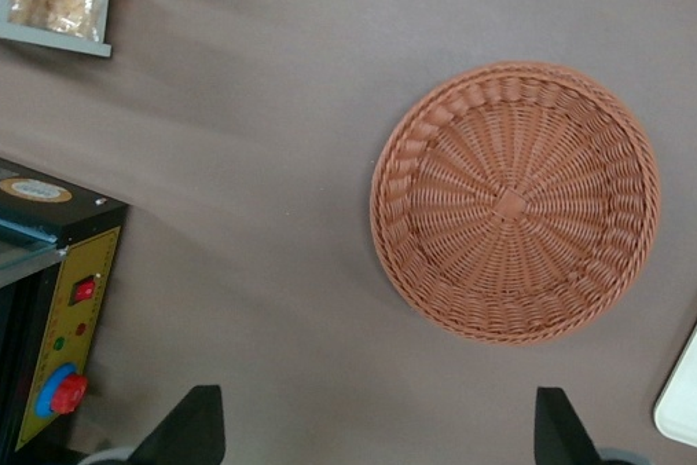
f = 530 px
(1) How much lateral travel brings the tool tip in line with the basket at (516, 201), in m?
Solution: right: 0.116 metres
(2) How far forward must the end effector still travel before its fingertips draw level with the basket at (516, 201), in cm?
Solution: 42.5 centimetres
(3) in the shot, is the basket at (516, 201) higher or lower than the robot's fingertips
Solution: higher
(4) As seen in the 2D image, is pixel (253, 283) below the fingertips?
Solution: no
